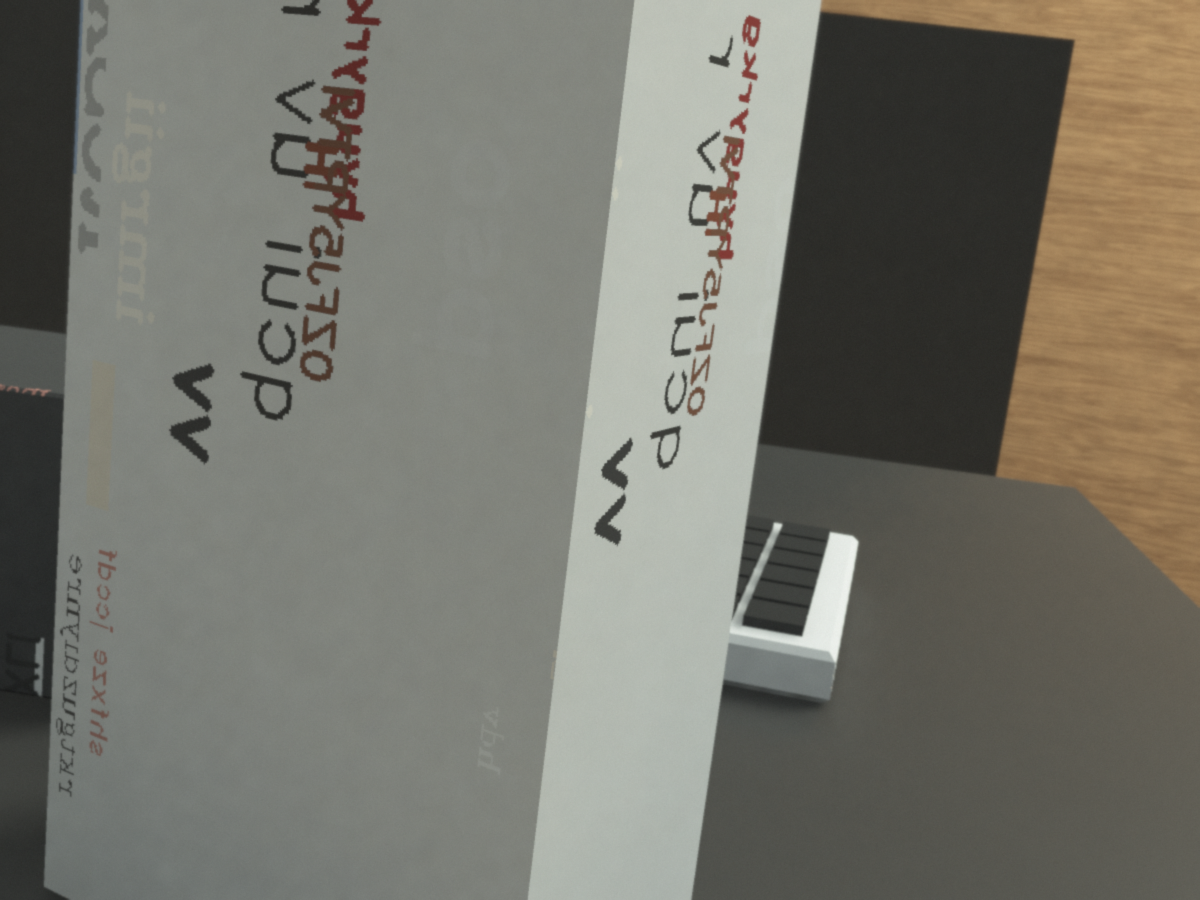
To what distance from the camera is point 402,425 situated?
0.603ft

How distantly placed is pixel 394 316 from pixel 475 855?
72 millimetres

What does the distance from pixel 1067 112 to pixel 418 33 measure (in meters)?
3.11

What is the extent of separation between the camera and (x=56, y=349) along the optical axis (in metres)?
0.34

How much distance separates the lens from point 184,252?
0.652ft

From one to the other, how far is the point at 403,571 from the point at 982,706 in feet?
0.75

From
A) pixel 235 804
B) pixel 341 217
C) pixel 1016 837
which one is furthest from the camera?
pixel 1016 837

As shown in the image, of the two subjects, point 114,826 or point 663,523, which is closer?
point 663,523

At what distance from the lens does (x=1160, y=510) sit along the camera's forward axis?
10.165 ft

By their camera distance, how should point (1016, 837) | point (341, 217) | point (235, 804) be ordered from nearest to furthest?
point (341, 217) → point (235, 804) → point (1016, 837)

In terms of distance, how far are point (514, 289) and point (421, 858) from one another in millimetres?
79

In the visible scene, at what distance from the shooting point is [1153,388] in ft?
10.05

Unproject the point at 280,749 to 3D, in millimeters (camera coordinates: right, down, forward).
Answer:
(-46, 43, 202)

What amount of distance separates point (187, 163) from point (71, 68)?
848 millimetres

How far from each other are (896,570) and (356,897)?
327mm

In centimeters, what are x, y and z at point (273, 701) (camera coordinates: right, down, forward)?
(-4.7, 3.6, 20.1)

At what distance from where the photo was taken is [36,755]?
0.28m

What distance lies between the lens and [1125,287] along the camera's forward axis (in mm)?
3048

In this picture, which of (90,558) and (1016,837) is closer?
(90,558)

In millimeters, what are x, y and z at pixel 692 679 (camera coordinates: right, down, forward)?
(14, 36, 219)

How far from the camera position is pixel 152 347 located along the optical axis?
20.4cm

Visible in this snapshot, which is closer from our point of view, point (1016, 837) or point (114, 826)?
point (114, 826)

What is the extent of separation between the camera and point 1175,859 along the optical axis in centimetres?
29.4
